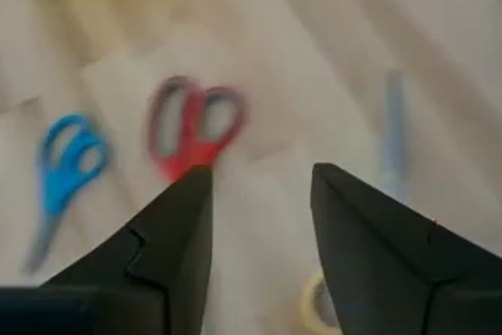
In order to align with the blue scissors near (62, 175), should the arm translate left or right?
Left
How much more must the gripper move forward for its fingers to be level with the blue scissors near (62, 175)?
236 mm
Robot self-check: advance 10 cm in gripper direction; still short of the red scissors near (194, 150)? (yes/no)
Yes
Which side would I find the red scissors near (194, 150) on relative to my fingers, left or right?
Left
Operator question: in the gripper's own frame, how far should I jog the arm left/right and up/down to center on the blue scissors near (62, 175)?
135 mm left and 130 mm down
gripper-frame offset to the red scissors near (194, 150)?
30 mm left, 103 mm down and 226 mm forward
